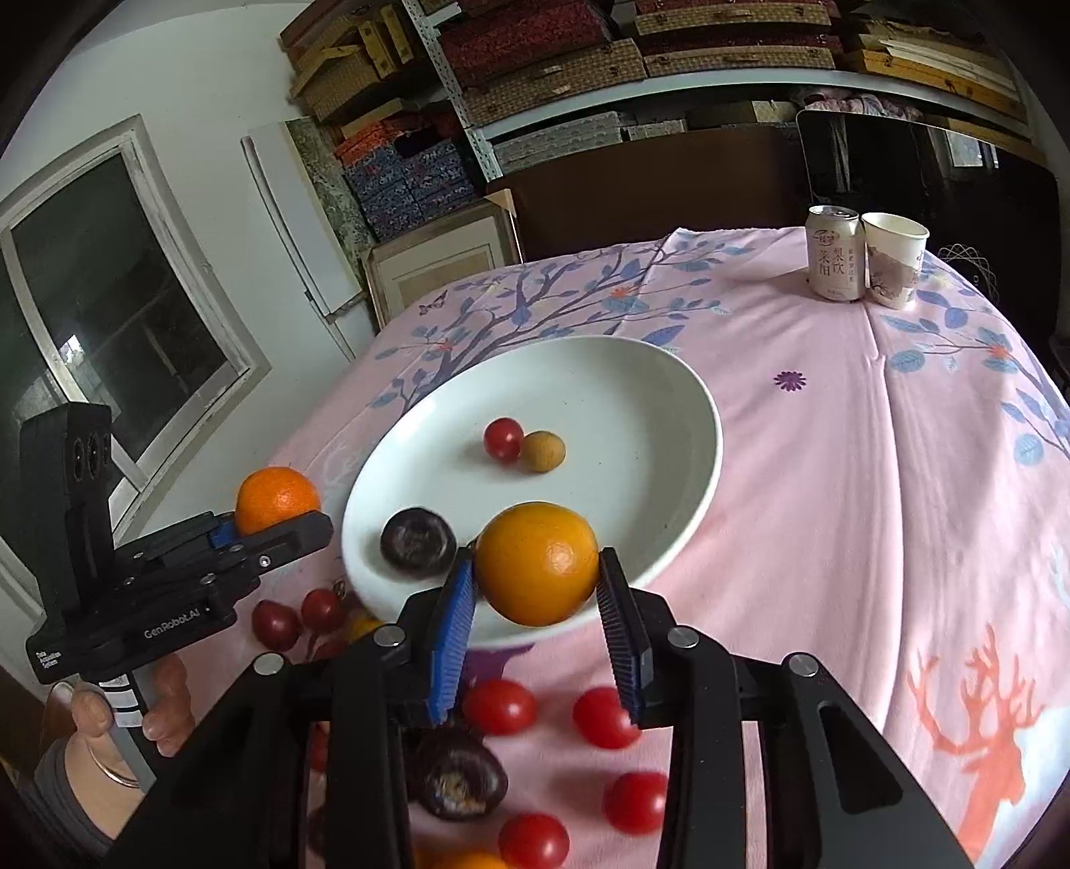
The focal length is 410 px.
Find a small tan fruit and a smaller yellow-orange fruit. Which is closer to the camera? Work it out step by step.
Small tan fruit: at (542, 451), depth ≈ 26.4 cm
Smaller yellow-orange fruit: at (538, 563), depth ≈ 11.4 cm
Compare the depths: 11.4 < 26.4
Answer: smaller yellow-orange fruit
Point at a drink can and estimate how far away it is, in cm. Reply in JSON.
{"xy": [832, 252], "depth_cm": 28.2}
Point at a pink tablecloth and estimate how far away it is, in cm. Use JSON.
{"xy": [869, 468], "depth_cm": 18.8}
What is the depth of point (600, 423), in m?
0.291
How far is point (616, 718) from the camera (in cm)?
13.7
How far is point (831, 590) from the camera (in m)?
0.155
